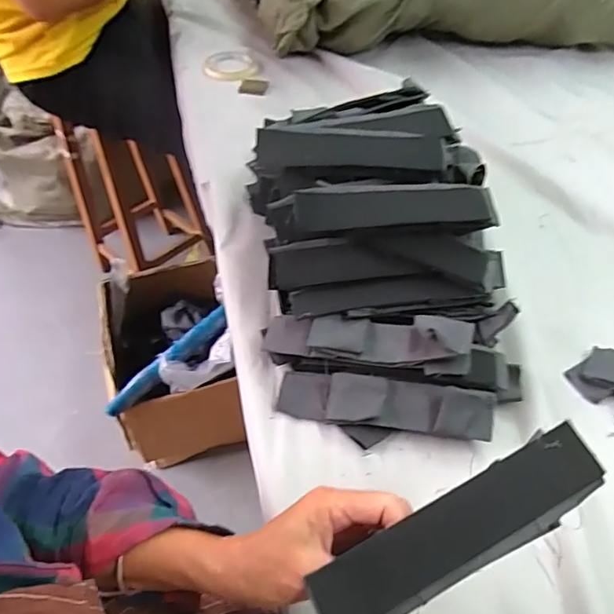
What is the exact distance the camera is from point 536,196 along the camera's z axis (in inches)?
27.10

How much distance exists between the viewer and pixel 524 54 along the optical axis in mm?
993

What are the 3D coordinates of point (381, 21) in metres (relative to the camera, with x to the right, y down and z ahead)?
(0.133, -0.480, 0.928)

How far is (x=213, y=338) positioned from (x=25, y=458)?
771 mm

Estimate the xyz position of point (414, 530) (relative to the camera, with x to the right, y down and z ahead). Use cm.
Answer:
(6.2, 12.9, 27.4)

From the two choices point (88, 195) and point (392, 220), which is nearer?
point (392, 220)

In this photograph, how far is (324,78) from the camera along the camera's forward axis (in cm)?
92.8

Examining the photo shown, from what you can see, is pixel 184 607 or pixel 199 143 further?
pixel 199 143

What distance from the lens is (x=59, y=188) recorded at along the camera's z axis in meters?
1.72

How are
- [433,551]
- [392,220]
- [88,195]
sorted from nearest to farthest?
[433,551] → [392,220] → [88,195]

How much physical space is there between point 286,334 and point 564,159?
0.55m

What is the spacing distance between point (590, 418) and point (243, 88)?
2.474 feet

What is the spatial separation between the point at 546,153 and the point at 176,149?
2.415 feet

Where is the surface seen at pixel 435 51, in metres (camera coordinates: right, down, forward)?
(0.244, -0.465, 0.989)

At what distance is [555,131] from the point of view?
2.647 ft

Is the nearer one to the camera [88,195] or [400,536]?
[400,536]

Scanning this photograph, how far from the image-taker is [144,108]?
112.2 centimetres

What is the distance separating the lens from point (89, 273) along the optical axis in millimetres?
1665

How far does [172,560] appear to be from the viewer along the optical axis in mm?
305

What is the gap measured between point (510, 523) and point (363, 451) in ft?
0.62

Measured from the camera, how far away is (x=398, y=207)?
0.48 meters

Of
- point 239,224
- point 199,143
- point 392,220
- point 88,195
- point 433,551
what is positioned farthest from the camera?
point 88,195

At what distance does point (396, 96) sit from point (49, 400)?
1.29 meters
